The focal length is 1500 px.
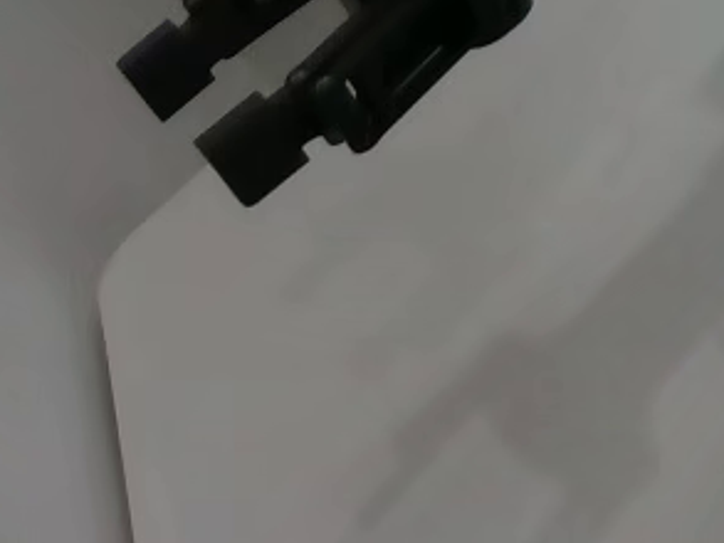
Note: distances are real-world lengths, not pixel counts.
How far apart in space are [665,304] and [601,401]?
34mm

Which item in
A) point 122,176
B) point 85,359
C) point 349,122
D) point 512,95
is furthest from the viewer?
point 122,176

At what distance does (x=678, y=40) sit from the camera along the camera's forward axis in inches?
19.53

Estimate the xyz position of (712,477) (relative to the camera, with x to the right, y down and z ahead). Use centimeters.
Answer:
(9.2, 5.4, 39.7)

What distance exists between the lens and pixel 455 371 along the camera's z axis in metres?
0.490

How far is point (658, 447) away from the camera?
1.361 ft

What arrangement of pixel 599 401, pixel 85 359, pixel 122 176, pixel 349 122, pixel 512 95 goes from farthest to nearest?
pixel 122 176 > pixel 85 359 > pixel 512 95 > pixel 599 401 > pixel 349 122

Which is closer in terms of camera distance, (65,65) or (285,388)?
(285,388)

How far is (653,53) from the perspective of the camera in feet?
1.648

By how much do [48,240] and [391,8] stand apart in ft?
1.618

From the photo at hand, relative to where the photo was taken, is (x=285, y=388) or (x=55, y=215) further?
(x=55, y=215)

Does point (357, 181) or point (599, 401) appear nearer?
point (599, 401)

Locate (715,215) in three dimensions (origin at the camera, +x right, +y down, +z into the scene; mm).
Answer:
(103, -16, 444)

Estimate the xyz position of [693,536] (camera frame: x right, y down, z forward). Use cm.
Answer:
(8.6, 6.9, 39.1)

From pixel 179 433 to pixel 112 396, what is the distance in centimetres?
6.4

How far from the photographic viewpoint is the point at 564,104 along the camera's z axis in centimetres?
52.3

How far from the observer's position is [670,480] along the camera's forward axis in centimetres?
40.6

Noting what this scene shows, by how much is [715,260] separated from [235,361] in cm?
21.3

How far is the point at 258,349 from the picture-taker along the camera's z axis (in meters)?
0.576

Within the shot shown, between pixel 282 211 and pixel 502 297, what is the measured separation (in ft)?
0.495

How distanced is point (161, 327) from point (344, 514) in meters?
0.170

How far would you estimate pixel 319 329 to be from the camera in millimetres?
557

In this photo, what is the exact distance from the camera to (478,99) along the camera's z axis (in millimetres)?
563
